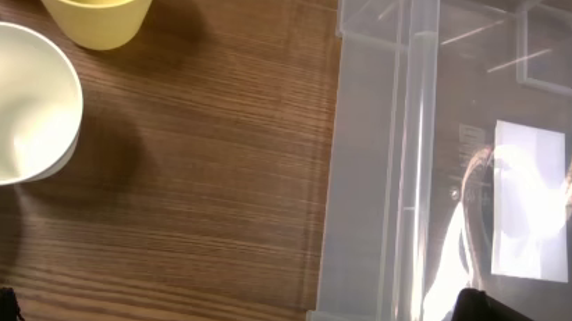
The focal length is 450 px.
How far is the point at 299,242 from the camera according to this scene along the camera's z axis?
31.7cm

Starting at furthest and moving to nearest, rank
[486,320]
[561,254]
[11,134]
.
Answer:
[561,254] → [11,134] → [486,320]

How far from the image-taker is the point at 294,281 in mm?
311

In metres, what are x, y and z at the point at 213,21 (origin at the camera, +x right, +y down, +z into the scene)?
(-0.052, -0.100, 0.320)

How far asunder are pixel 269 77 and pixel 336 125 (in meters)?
0.059

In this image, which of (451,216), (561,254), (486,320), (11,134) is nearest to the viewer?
(486,320)

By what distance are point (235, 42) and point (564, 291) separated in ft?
1.066

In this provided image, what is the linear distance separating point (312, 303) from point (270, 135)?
119 mm

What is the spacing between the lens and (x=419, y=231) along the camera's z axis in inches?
7.30

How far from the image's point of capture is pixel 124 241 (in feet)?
0.910

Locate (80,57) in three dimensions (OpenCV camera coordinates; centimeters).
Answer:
(-13.6, -6.8, 28.4)

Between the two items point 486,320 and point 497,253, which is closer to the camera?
point 486,320

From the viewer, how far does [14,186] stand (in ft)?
0.852

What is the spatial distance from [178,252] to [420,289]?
6.37 inches

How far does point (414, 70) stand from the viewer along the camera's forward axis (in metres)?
0.203

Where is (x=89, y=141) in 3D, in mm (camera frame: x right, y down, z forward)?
(-126, -12, 279)

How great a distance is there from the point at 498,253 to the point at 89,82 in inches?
12.90

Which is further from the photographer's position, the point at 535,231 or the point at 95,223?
the point at 535,231

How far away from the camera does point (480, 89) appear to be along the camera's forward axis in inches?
15.22

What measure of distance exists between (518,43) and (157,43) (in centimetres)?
30.6

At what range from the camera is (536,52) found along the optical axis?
1.357 ft

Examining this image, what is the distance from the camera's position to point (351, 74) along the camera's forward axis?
311 mm
